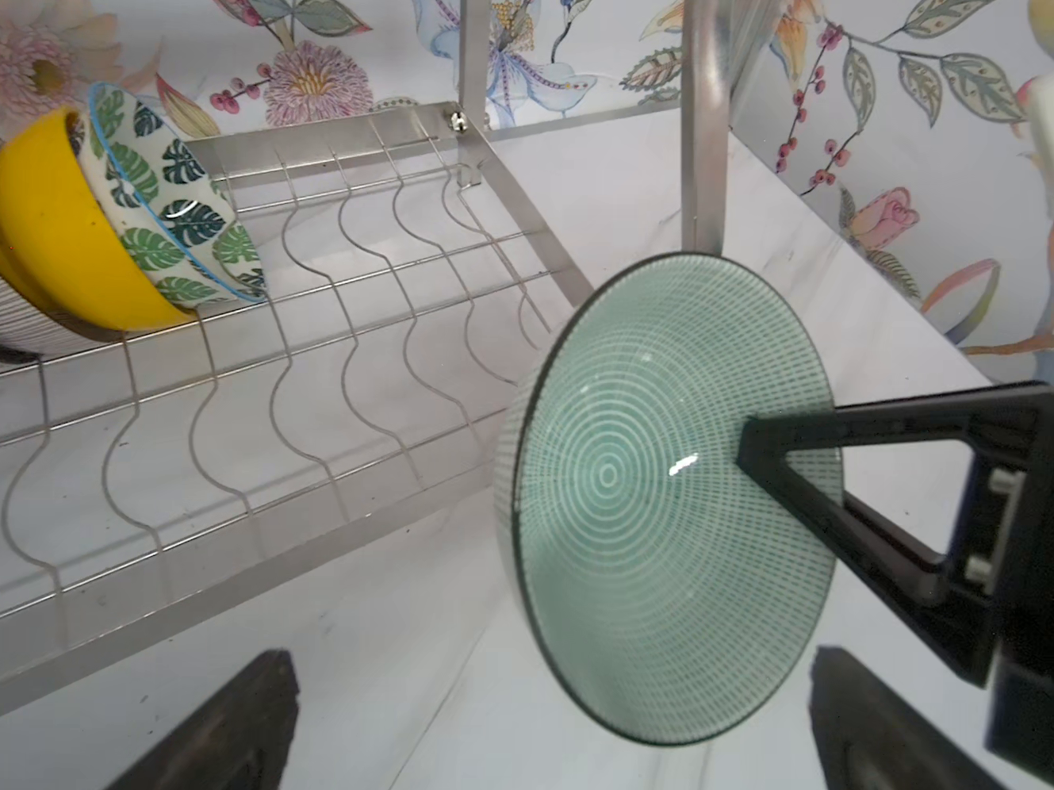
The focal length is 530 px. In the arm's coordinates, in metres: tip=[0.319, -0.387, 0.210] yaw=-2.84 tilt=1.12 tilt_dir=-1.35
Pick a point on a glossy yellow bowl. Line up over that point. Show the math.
Glossy yellow bowl: pixel (57, 251)
Where the gripper would land: (486, 762)
Gap right in the picture ≈ -0.214 m
Gap up in the picture ≈ 0.171 m
Picture right, in the arm's axes = (cos(yaw), sin(yaw)) = (cos(-2.84), sin(-2.84)) = (-0.955, -0.297)
Picture up, in the arm's axes = (-sin(yaw), cos(yaw)) = (0.297, -0.955)
Move = gap right · picture right + gap up · picture up = -0.214 · (-0.955, -0.297) + 0.171 · (0.297, -0.955) = (0.255, -0.100) m
Goal = tip + move = (0.319, -0.387) + (0.255, -0.100) = (0.574, -0.487) m
Distance to move = √(0.255² + (-0.100)²) = 0.274 m
Already lined up (within 0.02 m)? 0.274 ≥ 0.02, so no
